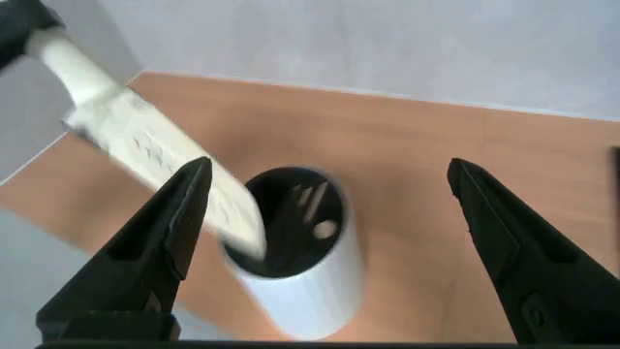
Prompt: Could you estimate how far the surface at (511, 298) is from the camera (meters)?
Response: 0.085 m or so.

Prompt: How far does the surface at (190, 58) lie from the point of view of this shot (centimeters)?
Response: Its depth is about 92.5 cm.

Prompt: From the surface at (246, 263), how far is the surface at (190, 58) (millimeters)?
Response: 789 mm

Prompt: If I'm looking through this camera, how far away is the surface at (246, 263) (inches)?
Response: Roughly 12.6 in from the viewpoint.

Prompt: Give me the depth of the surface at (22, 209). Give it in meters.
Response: 0.744 m, roughly.

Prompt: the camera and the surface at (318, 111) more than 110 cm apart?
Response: nope

